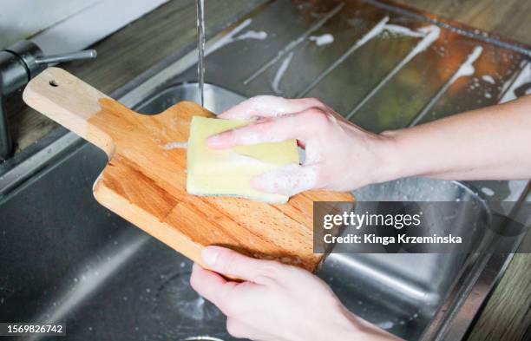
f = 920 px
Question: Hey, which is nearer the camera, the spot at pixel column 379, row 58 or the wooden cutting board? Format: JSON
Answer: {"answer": "wooden cutting board"}

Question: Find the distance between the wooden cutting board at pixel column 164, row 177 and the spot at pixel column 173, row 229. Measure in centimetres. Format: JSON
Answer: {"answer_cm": 6}

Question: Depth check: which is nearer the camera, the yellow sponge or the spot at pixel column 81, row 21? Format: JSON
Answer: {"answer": "yellow sponge"}

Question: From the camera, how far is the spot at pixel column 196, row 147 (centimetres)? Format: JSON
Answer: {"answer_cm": 81}

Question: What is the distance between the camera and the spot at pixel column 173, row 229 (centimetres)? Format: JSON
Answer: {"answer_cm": 78}

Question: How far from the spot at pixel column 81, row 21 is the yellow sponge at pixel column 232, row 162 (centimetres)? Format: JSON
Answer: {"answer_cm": 35}

